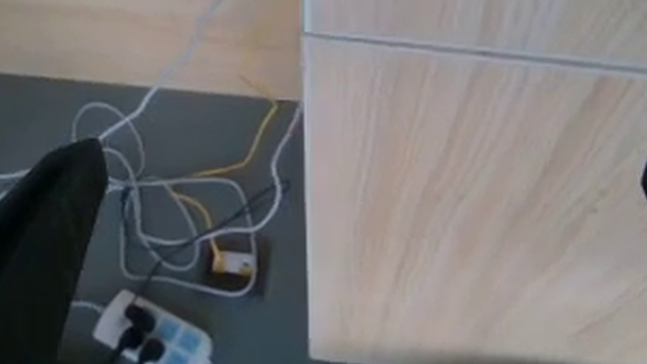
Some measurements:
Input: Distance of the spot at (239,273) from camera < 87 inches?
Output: yes
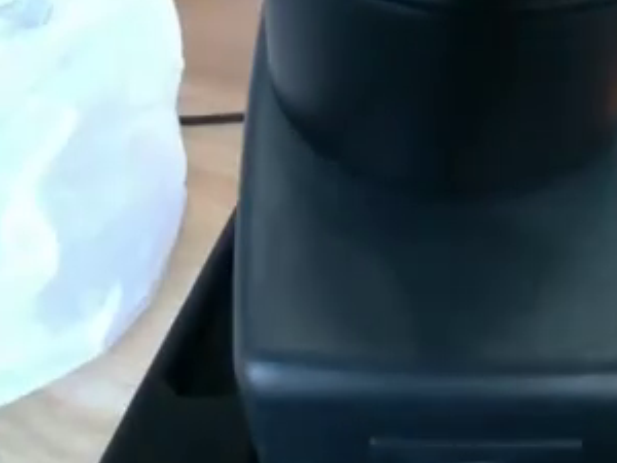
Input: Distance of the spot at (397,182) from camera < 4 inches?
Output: yes
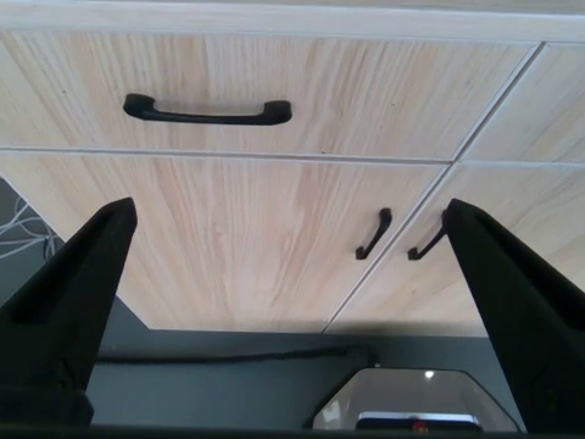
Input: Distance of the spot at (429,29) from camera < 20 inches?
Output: yes
